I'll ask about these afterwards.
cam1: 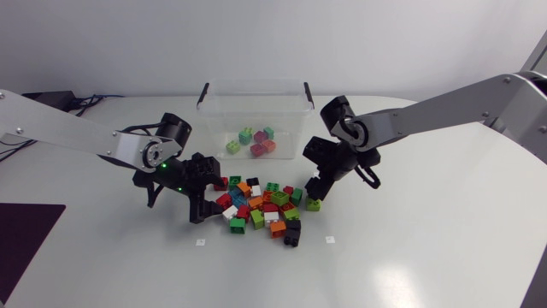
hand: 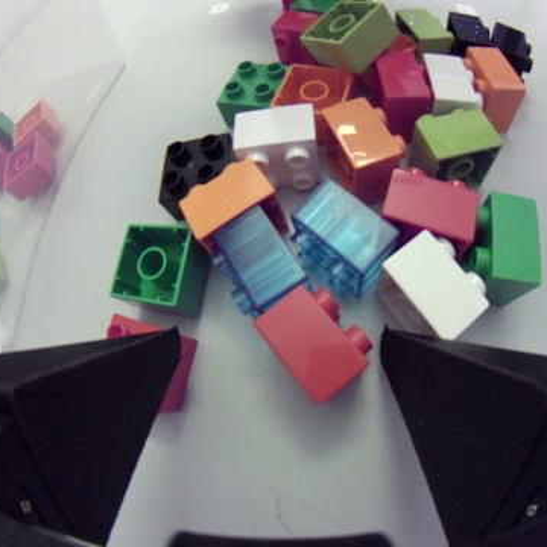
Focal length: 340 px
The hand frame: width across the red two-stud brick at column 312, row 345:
1.9cm
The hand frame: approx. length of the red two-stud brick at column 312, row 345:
3.1cm
